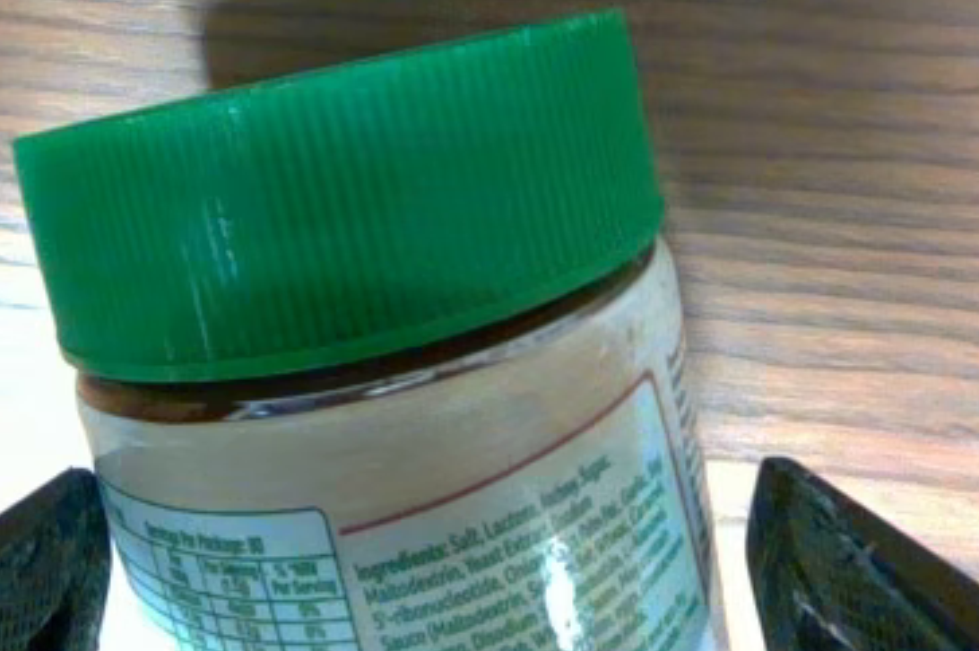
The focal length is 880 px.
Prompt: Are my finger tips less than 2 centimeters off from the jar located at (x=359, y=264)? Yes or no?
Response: No.

